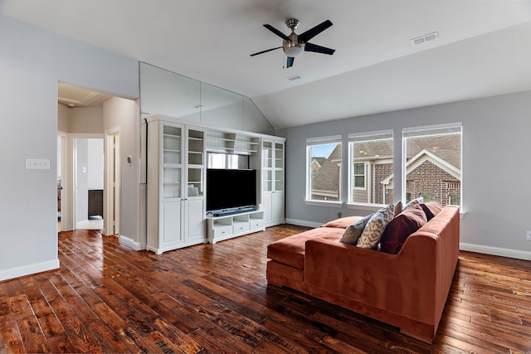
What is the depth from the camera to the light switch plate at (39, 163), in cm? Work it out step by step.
Edge pixels: (25, 164), (50, 164)
Actual size across the view ≈ 29.7 cm
Apparent size = 50 − 25 = 25 px
Focal length ≈ 270 px
Depth = focal length × actual size ÷ apparent size = 270 × 29.7 ÷ 25 = 320.8 cm
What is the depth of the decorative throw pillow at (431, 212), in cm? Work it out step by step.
Edge pixels: (422, 203), (430, 220)
Actual size across the view ≈ 22.3 cm
Apparent size = √((430 − 422)² + (220 − 203)²) = 19 px
Depth = focal length × actual size ÷ apparent size = 270 × 22.3 ÷ 19 = 316.9 cm
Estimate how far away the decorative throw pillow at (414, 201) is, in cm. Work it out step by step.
Edge pixels: (402, 208), (423, 200)
Actual size across the view ≈ 27.6 cm
Apparent size = √((423 − 402)² + (208 − 200)²) = 22 px
Depth = focal length × actual size ÷ apparent size = 270 × 27.6 ÷ 22 = 338.7 cm
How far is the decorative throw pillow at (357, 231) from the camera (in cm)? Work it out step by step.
Edge pixels: (370, 214), (352, 245)
Actual size across the view ≈ 32.3 cm
Apparent size = √((370 − 352)² + (245 − 214)²) = 36 px
Depth = focal length × actual size ÷ apparent size = 270 × 32.3 ÷ 36 = 242.2 cm
